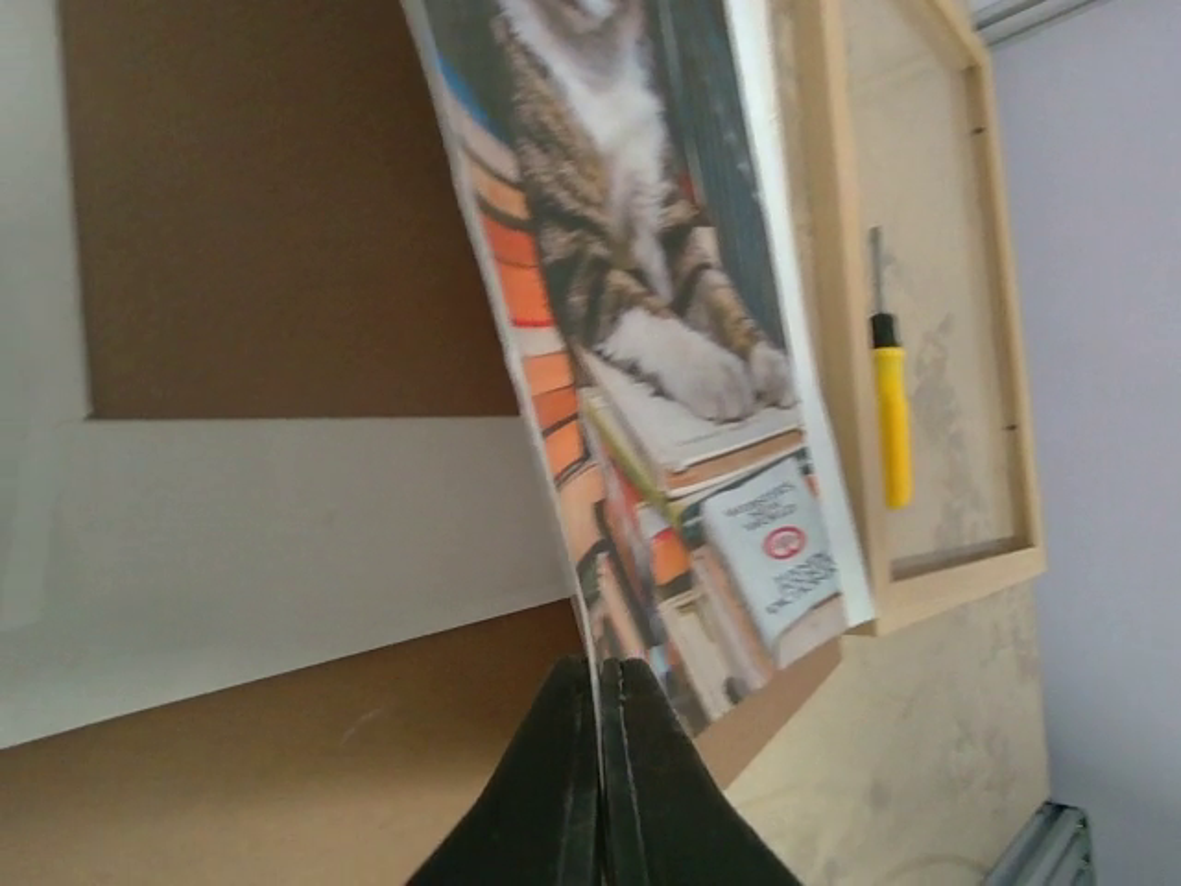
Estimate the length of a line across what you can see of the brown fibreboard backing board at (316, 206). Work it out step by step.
Actual span ≈ 8.3 cm
Opposite edges: (78, 211), (454, 204)
Span in pixels = √((454 - 78)² + (211 - 204)²) = 376 px
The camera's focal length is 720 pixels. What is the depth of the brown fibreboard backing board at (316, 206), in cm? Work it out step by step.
Distance from the camera = focal length × actual span / span in pixels = 720 × 8.3 / 376 = 15.9 cm
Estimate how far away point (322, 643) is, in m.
0.148
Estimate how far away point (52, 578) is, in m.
0.116
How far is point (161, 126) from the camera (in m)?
0.135
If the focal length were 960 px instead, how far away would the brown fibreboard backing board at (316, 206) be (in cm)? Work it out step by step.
Distance from the camera = focal length × actual span / span in pixels = 960 × 8.3 / 376 = 21.2 cm
